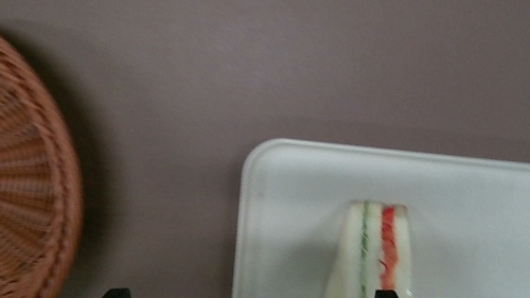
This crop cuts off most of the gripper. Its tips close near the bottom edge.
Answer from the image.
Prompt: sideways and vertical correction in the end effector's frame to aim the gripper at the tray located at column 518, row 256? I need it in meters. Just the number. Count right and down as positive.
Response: +0.217, +0.061

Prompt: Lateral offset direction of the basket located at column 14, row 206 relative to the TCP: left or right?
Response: left

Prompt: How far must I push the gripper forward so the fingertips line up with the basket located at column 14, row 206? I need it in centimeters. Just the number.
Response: 19.0

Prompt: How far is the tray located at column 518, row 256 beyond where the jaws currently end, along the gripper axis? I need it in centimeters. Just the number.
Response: 18.7

